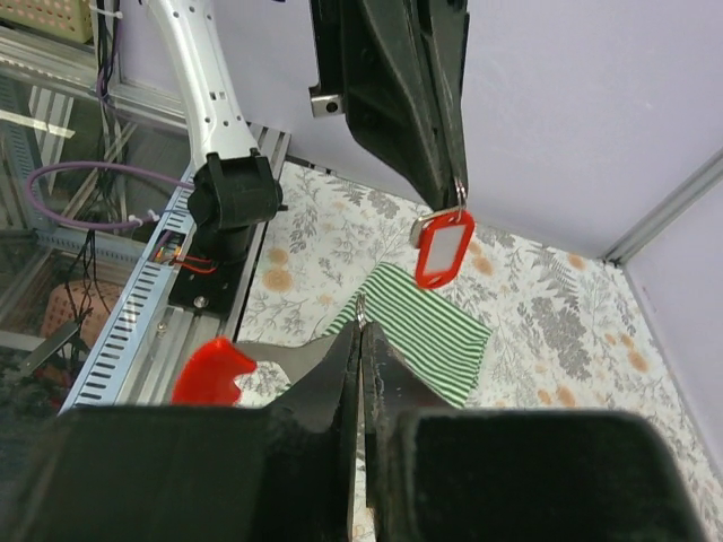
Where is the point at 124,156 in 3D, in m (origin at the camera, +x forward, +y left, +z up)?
(0.639, 0.351, 0.175)

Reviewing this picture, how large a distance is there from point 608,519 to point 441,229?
146 millimetres

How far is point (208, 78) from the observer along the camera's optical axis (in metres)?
0.452

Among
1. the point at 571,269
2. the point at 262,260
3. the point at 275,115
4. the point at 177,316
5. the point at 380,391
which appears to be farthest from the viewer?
the point at 571,269

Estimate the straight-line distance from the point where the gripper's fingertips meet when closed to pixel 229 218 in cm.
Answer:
34.9

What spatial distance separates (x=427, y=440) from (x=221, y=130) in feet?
1.566

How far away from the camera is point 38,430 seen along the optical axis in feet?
1.253

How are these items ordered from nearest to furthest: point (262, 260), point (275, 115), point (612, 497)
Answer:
point (612, 497) → point (262, 260) → point (275, 115)

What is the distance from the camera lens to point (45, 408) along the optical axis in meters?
0.394

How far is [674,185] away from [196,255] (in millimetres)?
849

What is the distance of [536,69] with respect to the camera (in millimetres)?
675

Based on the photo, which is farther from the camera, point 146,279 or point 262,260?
point 262,260

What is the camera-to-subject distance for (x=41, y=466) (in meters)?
0.032

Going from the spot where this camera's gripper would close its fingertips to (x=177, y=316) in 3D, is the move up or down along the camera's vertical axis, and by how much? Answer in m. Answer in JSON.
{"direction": "down", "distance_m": 0.027}

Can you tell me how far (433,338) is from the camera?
1.937 feet

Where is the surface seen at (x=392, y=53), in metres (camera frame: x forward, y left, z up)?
(0.167, -0.010, 0.084)

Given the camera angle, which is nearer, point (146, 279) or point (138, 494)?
point (138, 494)

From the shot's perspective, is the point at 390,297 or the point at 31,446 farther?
the point at 390,297

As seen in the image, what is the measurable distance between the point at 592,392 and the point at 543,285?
0.656ft

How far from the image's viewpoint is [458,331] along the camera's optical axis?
60.8 cm

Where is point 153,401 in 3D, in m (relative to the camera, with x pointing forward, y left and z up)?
(0.430, 0.208, -0.123)

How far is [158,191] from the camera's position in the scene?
60.7 centimetres

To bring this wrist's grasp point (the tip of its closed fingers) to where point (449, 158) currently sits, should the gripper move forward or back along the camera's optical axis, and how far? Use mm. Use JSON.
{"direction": "forward", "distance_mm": 20}

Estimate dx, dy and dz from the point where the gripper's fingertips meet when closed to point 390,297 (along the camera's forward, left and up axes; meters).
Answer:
(0.461, -0.035, -0.011)

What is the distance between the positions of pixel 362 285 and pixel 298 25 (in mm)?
394

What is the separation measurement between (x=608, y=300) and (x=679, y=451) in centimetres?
27.2

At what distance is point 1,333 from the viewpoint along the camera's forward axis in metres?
0.454
